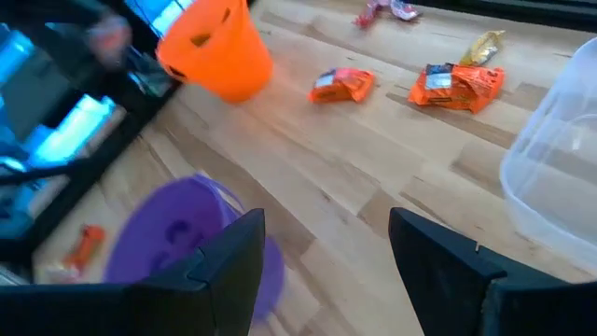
The distance between the lens and the spot at 465,261 is 67 millimeters.
The spot at 45,83 has a depth from the camera of 828 millimeters.
Between the spot at 275,116 and the spot at 507,207, the one lying at greater depth is the spot at 275,116.
The estimated distance from the spot at 280,290 to the spot at 293,303 is 20 millimeters.
As the crow flies, the spot at 322,320 to the spot at 507,207 is 192 millimeters.
The distance between the camera and the spot at 322,320 comes out to 283 millimeters.
